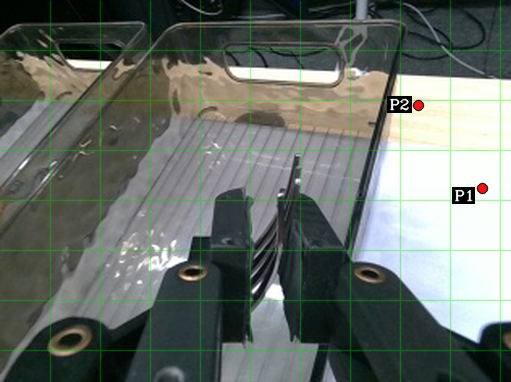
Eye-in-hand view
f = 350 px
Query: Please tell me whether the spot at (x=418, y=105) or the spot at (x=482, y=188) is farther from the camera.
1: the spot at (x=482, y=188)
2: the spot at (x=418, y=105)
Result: 2: the spot at (x=418, y=105)
